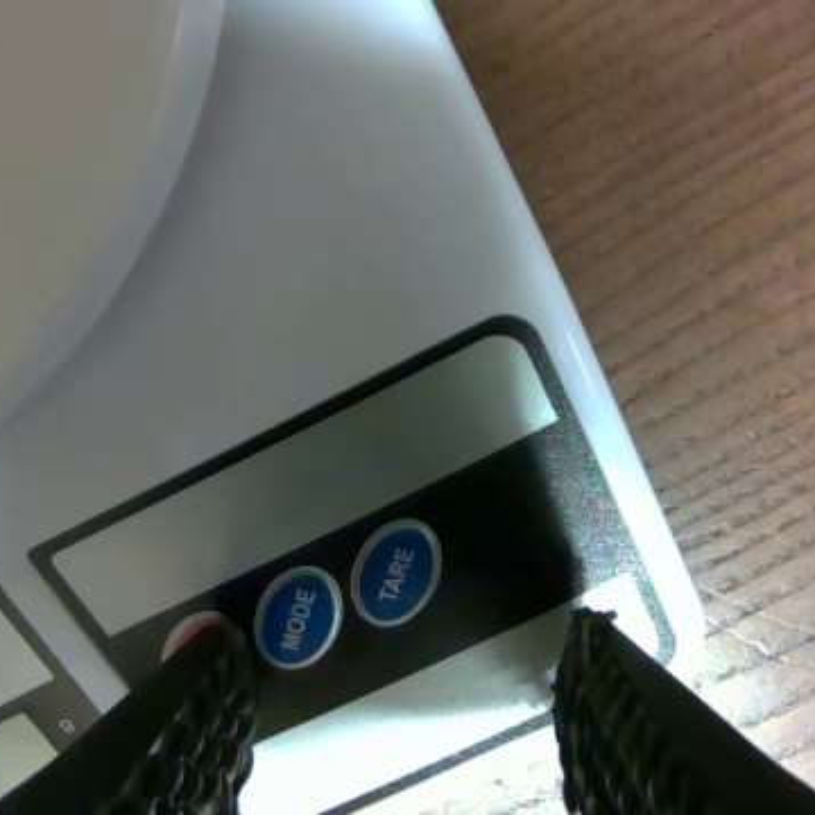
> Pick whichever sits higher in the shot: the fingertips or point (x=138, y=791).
the fingertips
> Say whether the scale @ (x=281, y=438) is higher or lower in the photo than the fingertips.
higher
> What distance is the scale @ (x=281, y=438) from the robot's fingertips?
3 centimetres
